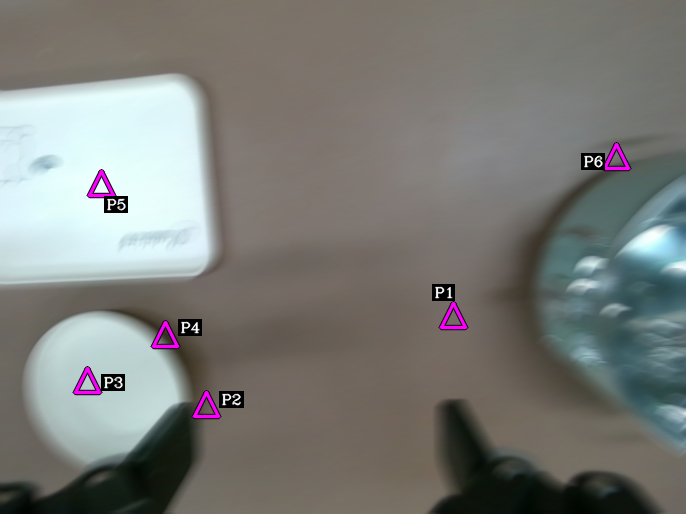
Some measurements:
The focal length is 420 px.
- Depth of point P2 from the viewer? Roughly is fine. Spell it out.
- forty-nine centimetres
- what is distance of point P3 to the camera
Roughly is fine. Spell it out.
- fifty centimetres
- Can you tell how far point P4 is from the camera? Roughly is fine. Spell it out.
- forty-nine centimetres
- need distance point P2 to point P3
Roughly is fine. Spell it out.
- fifteen centimetres
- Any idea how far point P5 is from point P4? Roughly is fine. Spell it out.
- nineteen centimetres
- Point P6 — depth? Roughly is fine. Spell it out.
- forty centimetres
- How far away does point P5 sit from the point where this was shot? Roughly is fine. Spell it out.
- forty-seven centimetres
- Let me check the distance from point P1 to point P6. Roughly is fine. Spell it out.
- twenty-two centimetres
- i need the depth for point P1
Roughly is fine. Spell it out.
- forty-four centimetres
